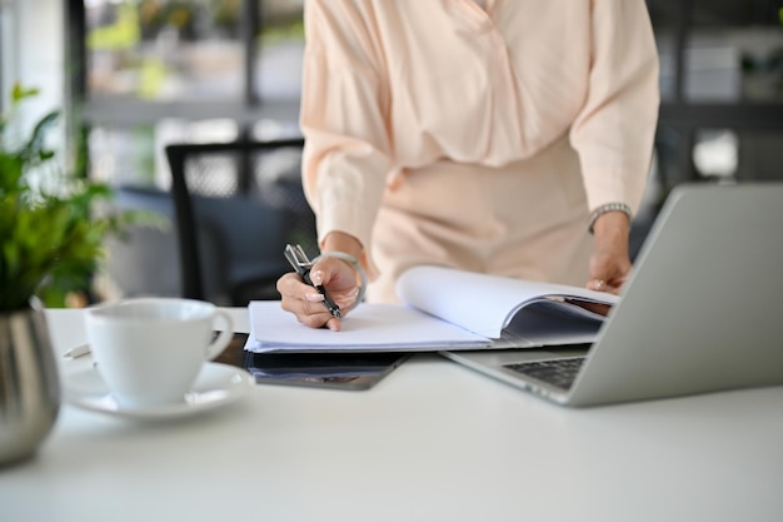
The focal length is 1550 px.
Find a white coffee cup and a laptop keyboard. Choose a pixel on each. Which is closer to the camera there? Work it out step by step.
White coffee cup: pixel (154, 346), depth: about 117.3 cm
Laptop keyboard: pixel (550, 371), depth: about 135.5 cm
Compare the depths: 117.3 < 135.5
Closer to the camera: white coffee cup
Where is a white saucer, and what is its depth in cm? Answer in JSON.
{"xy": [194, 403], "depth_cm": 120.6}
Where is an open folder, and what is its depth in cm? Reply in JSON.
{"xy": [443, 317], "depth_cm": 156.6}
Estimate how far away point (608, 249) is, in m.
1.780
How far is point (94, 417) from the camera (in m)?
1.216
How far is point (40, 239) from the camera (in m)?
1.038
